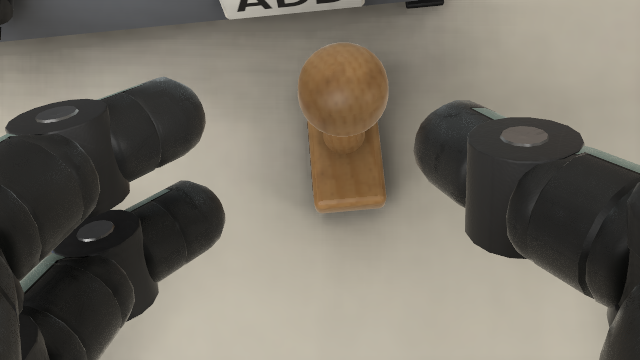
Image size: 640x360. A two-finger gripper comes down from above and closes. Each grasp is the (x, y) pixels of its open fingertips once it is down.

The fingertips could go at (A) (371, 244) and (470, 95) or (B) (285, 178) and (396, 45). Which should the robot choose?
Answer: B

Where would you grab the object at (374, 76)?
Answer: [[272, 112], [413, 107]]

